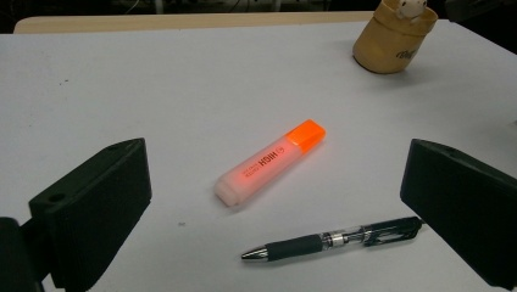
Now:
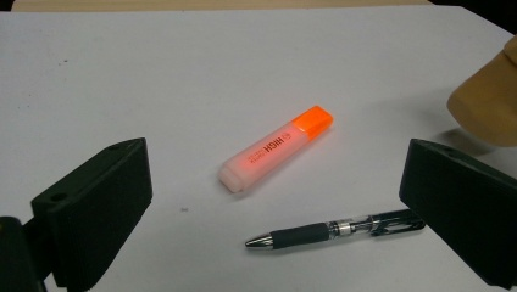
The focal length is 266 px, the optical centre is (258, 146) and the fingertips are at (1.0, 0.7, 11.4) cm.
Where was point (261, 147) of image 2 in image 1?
[255, 162]
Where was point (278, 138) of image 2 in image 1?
[272, 152]
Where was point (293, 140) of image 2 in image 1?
[286, 154]
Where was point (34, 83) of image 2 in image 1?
[36, 103]
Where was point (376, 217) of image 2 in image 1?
[368, 227]
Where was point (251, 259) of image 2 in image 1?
[247, 271]
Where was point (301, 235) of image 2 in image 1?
[295, 247]
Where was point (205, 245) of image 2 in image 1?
[202, 258]
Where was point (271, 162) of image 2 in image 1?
[265, 176]
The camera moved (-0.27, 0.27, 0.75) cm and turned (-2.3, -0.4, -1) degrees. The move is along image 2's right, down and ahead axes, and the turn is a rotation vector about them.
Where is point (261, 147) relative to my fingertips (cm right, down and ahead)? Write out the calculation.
Match in image 1: (255, 162)
Lens distortion: small
Without the rotation = (255, 162) rotated by (2.3, 0.4, 1) degrees = (257, 151)
Disparity in x = 257 - 261 = -4 px, too small to triangulate
Depth ≈ 20.1 cm
Right of the camera = (x - centre x) × depth / focal length = (261 - 258) × 20.1 / 266 = 0.2 cm
Down from the camera = (y - centre y) × depth / focal length = (147 - 146) × 20.1 / 266 = 0.1 cm
Offset = (right, down, depth) - fingertips = (0.2, 0.1, 20.1) - (1.0, 0.7, 11.4) = (-0.8, -0.6, 8.7) cm
Between the fingers? no
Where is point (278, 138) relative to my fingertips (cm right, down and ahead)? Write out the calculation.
Match in image 1: (272, 152)
Lens distortion: small
Without the rotation = (272, 152) rotated by (2.3, 0.4, 1) degrees = (274, 142)
Disparity in x = 274 - 278 = -4 px, too small to triangulate
Depth ≈ 20.9 cm
Right of the camera = (x - centre x) × depth / focal length = (278 - 258) × 20.9 / 266 = 1.6 cm
Down from the camera = (y - centre y) × depth / focal length = (138 - 146) × 20.9 / 266 = -0.6 cm
Offset = (right, down, depth) - fingertips = (1.6, -0.6, 20.9) - (1.0, 0.7, 11.4) = (0.6, -1.3, 9.5) cm
Between the fingers? no
